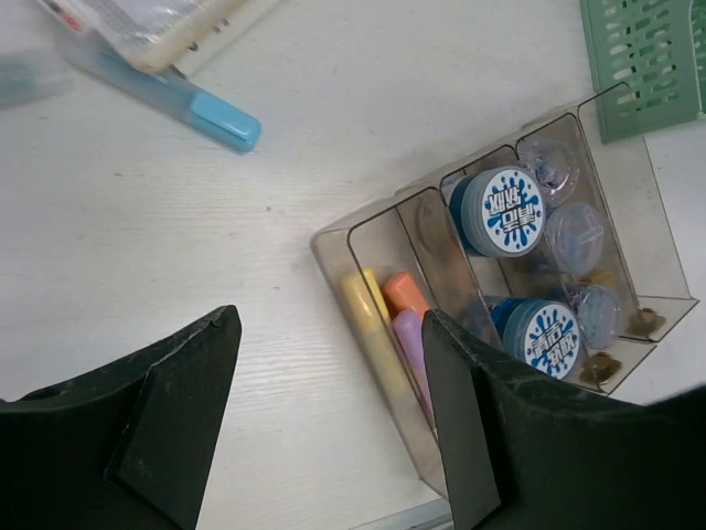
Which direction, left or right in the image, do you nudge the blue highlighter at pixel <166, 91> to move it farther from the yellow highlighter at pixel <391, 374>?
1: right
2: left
2
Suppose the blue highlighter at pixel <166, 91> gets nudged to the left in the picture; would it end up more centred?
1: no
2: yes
1
